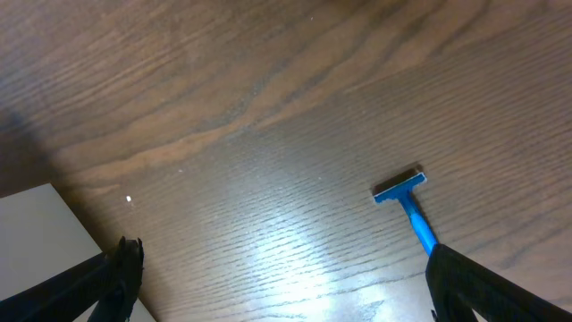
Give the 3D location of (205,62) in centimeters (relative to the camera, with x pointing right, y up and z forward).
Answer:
(-6.3, 7.9, 23.3)

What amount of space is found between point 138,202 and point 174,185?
0.136 feet

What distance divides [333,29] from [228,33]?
0.08m

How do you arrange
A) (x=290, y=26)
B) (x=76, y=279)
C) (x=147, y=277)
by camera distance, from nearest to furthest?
(x=76, y=279) → (x=290, y=26) → (x=147, y=277)

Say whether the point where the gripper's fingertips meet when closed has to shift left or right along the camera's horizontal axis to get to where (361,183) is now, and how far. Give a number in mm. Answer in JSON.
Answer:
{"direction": "right", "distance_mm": 64}

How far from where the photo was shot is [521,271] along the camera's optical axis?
0.765 ft

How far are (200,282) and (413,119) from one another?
0.24 meters

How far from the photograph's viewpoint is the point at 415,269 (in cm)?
24.6

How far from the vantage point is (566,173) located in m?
0.21

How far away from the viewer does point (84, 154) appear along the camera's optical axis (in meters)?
0.27

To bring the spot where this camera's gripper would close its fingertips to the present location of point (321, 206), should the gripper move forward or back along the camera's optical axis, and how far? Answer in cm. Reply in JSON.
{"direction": "forward", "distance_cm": 15.1}

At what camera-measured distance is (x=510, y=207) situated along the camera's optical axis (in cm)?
22.4

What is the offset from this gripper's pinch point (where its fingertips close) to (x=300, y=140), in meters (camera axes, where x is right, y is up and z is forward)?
(0.014, 0.050, 0.141)

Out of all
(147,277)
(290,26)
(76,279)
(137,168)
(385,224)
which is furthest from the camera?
(147,277)

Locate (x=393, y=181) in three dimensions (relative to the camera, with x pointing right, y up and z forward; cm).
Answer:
(8.8, -1.7, 23.2)

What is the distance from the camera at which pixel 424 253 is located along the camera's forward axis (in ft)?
0.79

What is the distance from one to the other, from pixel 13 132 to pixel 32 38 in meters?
0.09

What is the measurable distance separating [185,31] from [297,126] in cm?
11.7

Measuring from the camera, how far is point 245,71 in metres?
0.23

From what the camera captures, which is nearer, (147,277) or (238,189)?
(238,189)

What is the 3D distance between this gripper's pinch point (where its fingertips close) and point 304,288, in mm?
190

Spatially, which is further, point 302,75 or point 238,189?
point 238,189

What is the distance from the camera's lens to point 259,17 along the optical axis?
22.1 cm

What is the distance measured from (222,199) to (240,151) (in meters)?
0.05

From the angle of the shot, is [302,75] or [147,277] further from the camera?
[147,277]

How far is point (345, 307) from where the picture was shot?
0.26m

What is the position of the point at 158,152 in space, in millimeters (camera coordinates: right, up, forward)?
(-110, 6, 256)
